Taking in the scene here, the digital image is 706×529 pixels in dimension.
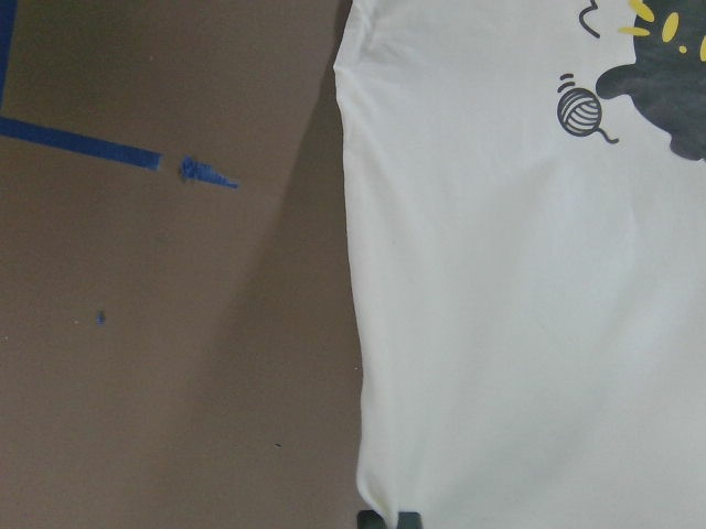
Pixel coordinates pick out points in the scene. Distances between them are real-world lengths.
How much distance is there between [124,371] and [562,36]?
0.335m

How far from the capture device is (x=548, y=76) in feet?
1.030

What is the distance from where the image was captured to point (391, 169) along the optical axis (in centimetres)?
30.5

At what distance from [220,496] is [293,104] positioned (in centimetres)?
25.0

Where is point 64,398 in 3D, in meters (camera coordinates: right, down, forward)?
(-0.173, 0.078, 0.306)

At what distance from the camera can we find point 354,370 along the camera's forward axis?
33.1 cm

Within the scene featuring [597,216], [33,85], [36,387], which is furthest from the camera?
[597,216]

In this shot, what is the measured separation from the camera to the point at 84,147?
11.35 inches

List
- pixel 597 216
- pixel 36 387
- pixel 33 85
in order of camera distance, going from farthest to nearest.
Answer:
pixel 597 216, pixel 36 387, pixel 33 85

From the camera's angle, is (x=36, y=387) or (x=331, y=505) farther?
(x=331, y=505)

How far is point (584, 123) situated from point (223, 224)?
0.231 metres

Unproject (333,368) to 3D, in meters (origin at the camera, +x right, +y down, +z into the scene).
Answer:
(-0.013, 0.065, 0.328)

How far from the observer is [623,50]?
0.318 m

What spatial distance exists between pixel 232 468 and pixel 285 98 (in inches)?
9.16

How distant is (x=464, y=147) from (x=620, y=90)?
0.107 metres

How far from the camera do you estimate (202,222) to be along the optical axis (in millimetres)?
304

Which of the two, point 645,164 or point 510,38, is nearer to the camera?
point 510,38

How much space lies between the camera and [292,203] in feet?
1.018

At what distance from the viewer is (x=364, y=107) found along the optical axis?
1.000 feet

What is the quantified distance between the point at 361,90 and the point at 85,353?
0.742ft

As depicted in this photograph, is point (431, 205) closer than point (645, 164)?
Yes

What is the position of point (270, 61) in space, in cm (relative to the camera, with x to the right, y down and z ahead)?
(-4.8, -12.0, 29.7)

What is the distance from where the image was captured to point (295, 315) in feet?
1.050
